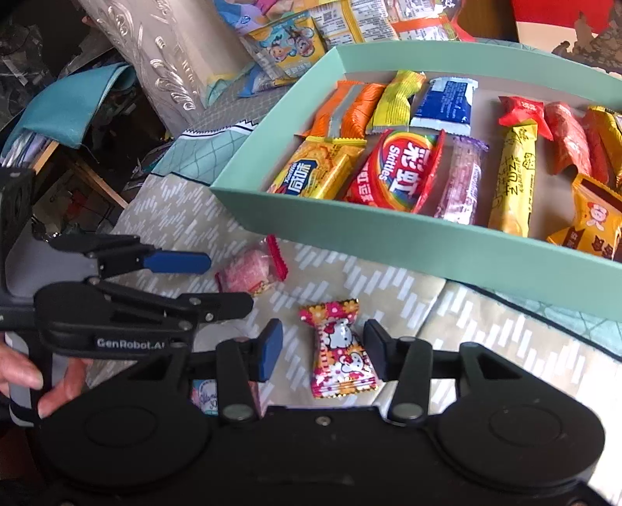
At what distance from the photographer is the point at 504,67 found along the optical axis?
205 millimetres

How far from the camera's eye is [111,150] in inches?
40.47

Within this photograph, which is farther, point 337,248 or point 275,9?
point 275,9

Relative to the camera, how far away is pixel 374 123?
0.23 metres

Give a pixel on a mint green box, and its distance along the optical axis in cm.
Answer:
(427, 249), 14.5 cm

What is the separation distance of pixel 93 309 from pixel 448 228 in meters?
0.17

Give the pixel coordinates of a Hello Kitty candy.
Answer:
(342, 350)

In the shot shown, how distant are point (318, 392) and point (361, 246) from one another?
0.297ft

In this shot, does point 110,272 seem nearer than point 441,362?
No

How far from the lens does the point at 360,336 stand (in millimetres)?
169

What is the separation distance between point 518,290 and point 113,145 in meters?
1.48

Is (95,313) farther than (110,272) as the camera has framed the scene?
No

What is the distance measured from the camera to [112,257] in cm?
17.1

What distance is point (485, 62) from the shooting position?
0.21 meters

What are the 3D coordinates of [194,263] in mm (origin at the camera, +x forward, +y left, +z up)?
(224, 105, -5)

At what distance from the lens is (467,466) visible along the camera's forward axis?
3.6cm

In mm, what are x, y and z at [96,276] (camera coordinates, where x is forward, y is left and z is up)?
(134, 135, -12)

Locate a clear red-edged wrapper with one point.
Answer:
(248,270)

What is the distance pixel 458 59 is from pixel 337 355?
0.30 metres

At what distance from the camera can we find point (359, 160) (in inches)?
8.44
